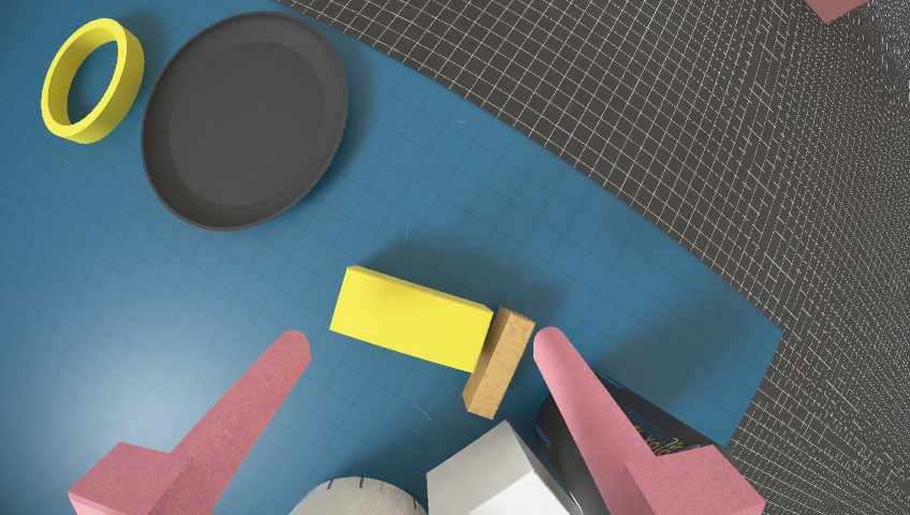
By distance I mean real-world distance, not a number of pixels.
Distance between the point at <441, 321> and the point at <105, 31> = 32 centimetres
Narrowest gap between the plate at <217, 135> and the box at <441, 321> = 5 centimetres
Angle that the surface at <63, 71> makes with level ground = 90°
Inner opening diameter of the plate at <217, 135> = 14 centimetres
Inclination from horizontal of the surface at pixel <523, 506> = 0°
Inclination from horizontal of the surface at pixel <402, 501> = 80°
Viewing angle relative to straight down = 5°
